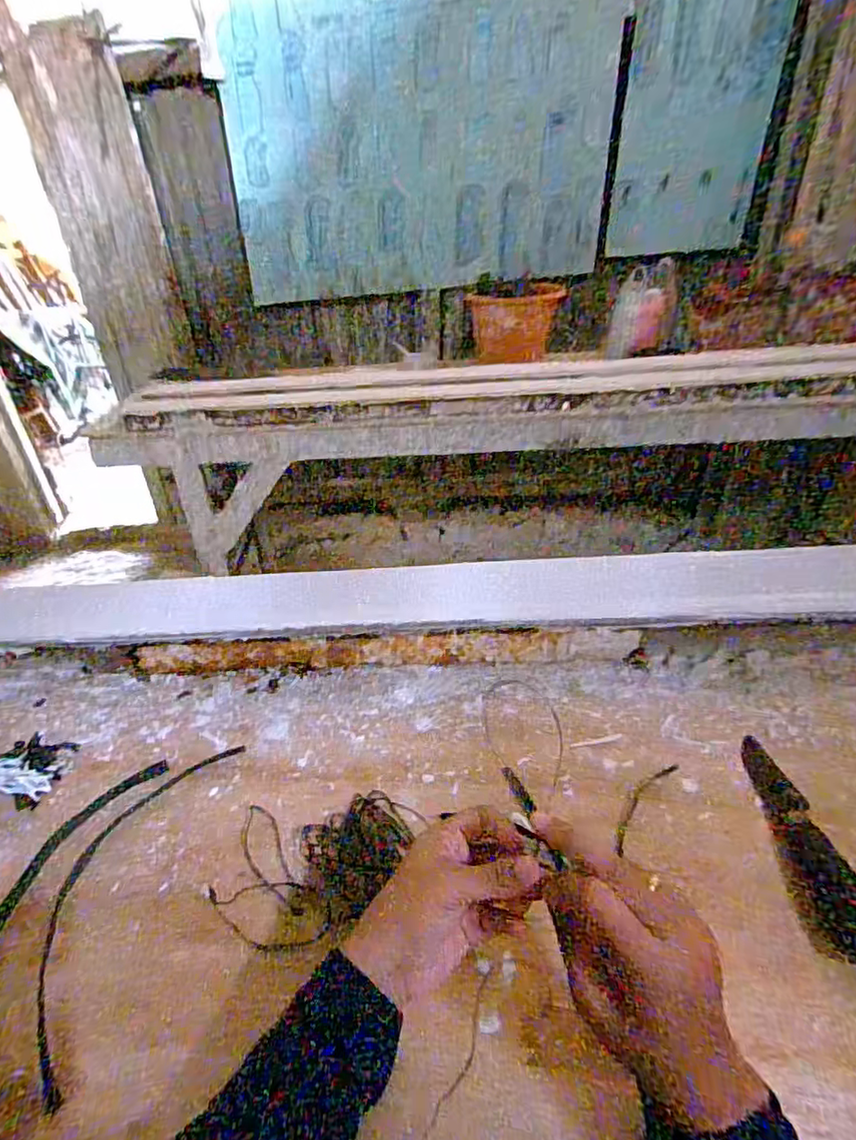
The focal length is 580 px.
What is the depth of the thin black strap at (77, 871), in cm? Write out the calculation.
Opposite edges: (240, 744), (48, 1114)
Actual span ~ 33.9 cm
Span in the image = sqrt((240 - 48)**2 + (1114 - 744)**2) = 417 px
Depth = focal length * actual span / span in the image = 580 * 33.9 / 417 = 47.2 cm
